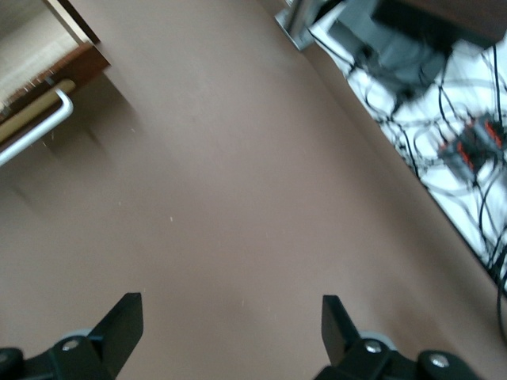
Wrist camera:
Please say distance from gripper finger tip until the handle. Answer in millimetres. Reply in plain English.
About 430 millimeters from the handle.
